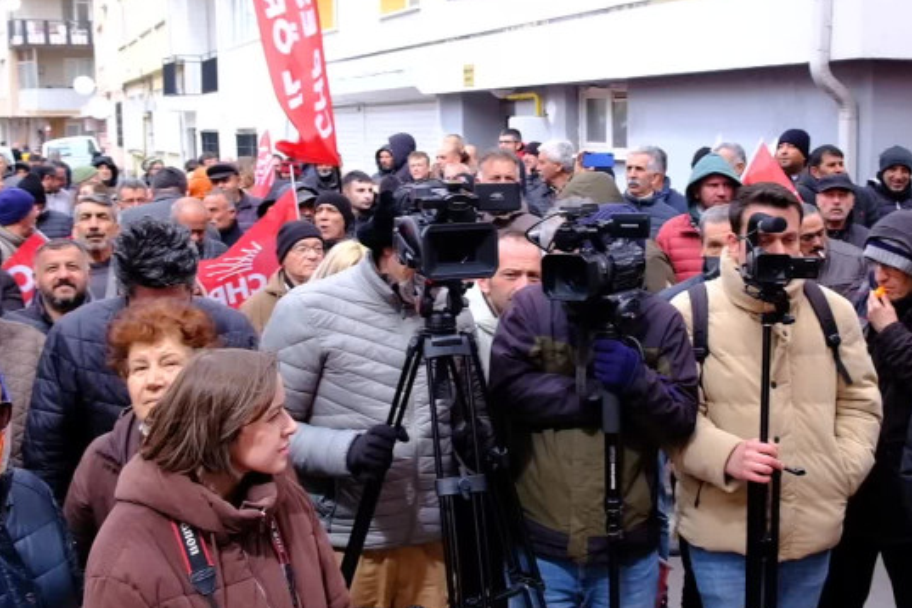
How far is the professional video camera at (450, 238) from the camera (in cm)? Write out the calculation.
Edges: (398, 204), (522, 204)
Real span ≈ 33.1 cm
Span in the image = 522 - 398 = 124 px
Focal length ≈ 1160 px
Distance = focal length · real span / span in the image = 1160 · 33.1 / 124 = 309.6 cm
